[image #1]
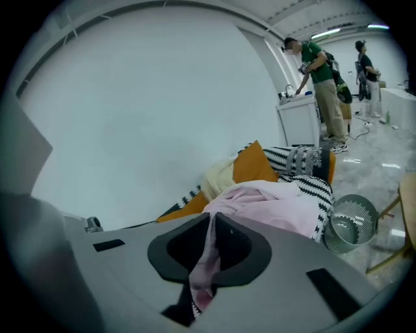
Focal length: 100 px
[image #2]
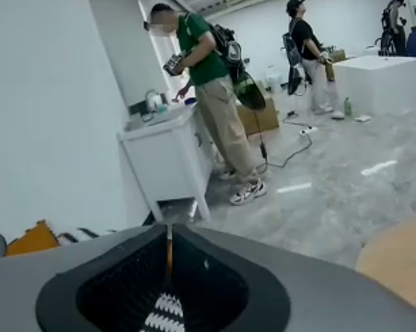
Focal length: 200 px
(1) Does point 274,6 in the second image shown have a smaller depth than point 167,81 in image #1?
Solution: No
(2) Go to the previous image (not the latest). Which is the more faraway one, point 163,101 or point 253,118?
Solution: Point 253,118
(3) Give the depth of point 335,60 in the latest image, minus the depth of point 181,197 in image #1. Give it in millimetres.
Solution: 3379 mm
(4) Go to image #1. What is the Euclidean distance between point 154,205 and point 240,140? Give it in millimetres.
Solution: 849 mm
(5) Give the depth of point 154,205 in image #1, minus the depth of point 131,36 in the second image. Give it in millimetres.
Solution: -1450 mm
